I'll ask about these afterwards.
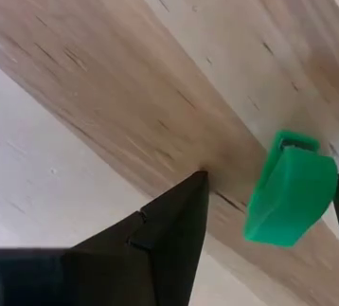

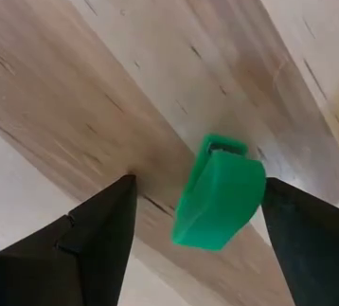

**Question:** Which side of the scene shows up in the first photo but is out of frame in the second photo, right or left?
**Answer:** left

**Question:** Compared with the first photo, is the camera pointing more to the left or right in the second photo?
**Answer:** right

